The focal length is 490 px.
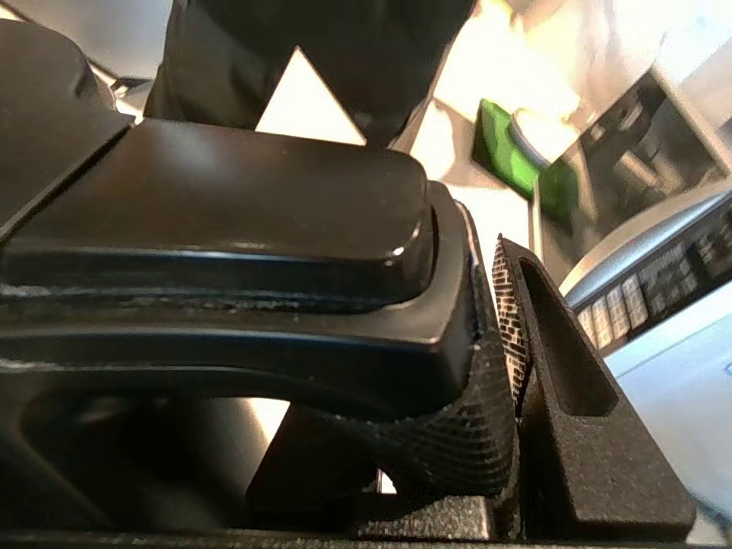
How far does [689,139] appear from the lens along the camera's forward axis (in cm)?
52.2

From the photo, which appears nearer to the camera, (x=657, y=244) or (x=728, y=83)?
(x=657, y=244)

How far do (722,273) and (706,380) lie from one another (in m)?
0.10

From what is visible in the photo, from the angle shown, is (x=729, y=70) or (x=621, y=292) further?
(x=729, y=70)

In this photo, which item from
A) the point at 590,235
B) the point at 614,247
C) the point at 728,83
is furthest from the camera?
the point at 728,83

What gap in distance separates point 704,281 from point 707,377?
0.284 ft

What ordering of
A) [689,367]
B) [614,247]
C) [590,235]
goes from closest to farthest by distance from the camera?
[689,367]
[614,247]
[590,235]

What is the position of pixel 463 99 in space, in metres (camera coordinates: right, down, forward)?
(0.205, -0.368, 1.023)

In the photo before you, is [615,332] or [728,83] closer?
[615,332]

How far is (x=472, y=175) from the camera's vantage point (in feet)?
2.83

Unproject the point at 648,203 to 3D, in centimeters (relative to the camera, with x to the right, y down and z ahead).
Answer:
(32.5, -8.1, 53.9)

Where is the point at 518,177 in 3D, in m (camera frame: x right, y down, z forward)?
(0.284, -0.180, 0.895)

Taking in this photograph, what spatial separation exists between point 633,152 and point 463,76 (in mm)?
551

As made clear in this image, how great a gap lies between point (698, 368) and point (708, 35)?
1.22 metres

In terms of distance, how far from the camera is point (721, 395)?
0.42 metres

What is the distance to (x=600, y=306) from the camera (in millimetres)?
509

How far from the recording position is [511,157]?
3.031ft

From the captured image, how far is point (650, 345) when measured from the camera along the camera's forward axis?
16.65 inches

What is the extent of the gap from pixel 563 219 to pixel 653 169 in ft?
0.58

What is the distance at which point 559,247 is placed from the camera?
27.54 inches

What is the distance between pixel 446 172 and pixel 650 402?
49.7 cm

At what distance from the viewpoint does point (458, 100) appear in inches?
39.73

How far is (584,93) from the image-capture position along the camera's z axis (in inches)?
53.20
